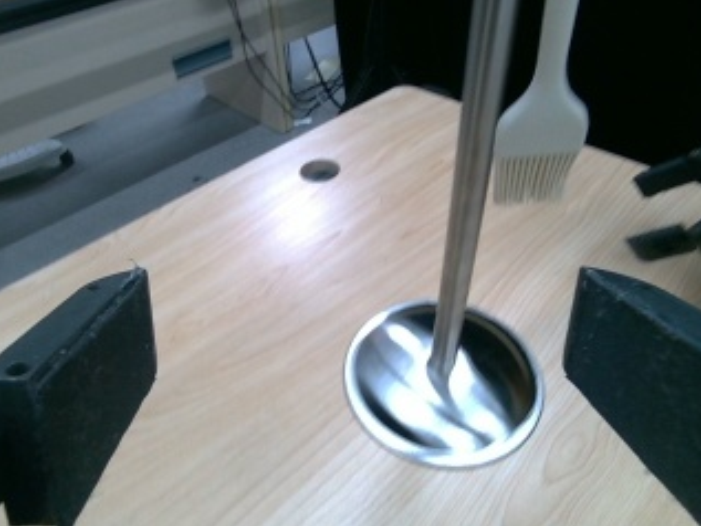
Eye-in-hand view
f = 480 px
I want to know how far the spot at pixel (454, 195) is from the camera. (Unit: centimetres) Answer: 26.1
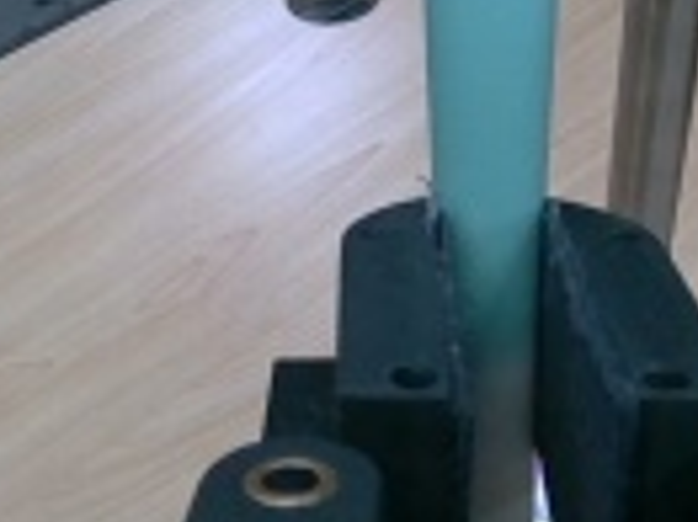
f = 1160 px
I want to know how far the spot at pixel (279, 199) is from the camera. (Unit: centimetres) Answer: 49.2
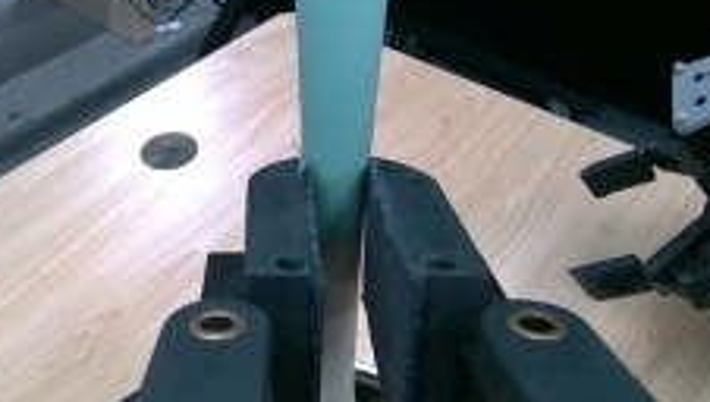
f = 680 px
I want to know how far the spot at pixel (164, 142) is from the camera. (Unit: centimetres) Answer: 57.3
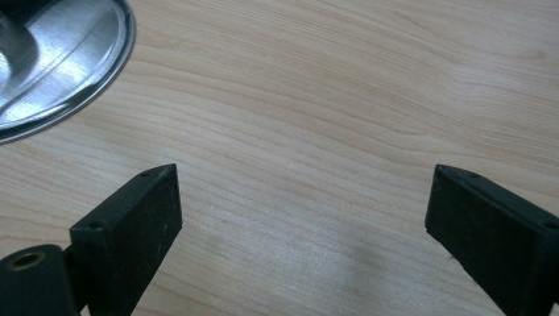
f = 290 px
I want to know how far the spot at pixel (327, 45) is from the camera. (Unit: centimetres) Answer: 18.2
